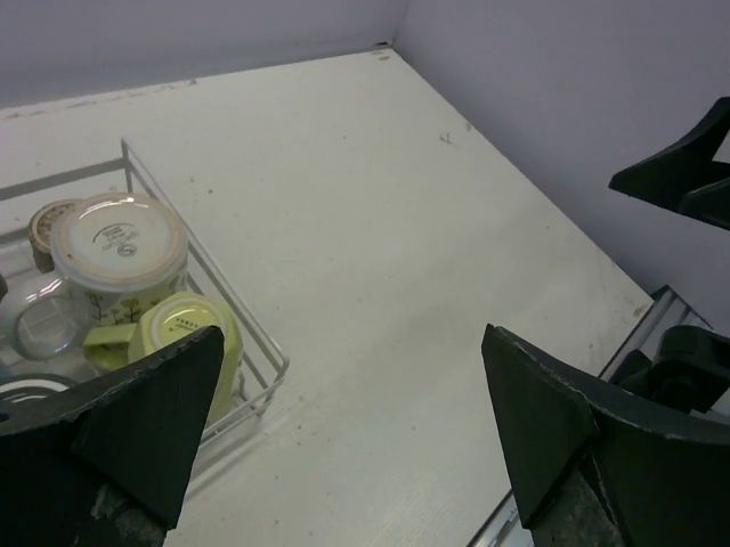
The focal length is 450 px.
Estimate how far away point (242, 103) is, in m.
0.67
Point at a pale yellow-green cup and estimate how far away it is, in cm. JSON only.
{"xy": [180, 313], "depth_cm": 29.9}
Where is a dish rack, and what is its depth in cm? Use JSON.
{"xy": [259, 369], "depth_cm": 45.6}
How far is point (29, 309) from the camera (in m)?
0.29
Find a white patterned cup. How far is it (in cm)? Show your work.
Pixel: (120, 244)
Endpoints: (56, 224), (123, 323)
Apparent size = √((123 - 56)² + (323 - 224)²) = 120 px
Physical size ≈ 8.0 cm
Depth = focal length · physical size / apparent size = 450 · 8.0 / 120 = 30.0 cm
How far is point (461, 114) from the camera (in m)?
0.92
